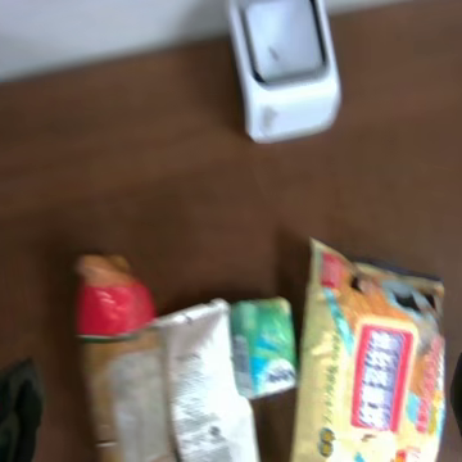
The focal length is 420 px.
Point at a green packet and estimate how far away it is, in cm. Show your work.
Position in the image: (262, 316)
Endpoints: (259, 301), (268, 394)
Apparent size = √((268 − 259)² + (394 − 301)²) = 93 px
True size ≈ 7.6 cm
Depth = focal length × true size ÷ apparent size = 420 × 7.6 ÷ 93 = 34.3 cm
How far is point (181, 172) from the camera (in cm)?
42.5
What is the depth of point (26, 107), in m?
0.433
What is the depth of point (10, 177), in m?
0.413
